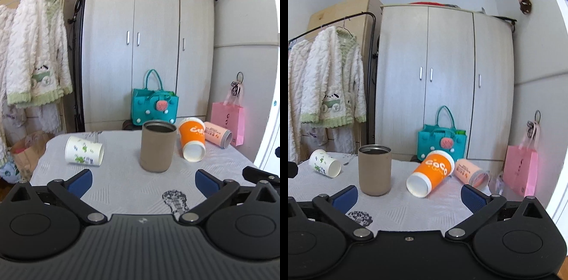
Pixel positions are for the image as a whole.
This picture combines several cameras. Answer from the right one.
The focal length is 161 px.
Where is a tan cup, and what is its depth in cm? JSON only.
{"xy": [374, 170], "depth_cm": 32.4}
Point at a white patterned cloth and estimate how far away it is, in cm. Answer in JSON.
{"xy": [403, 211], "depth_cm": 30.5}
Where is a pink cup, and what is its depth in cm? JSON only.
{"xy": [470, 173], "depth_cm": 38.5}
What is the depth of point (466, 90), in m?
1.016
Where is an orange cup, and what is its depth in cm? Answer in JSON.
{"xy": [430, 172], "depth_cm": 35.9}
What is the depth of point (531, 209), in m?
0.067
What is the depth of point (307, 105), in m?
0.682
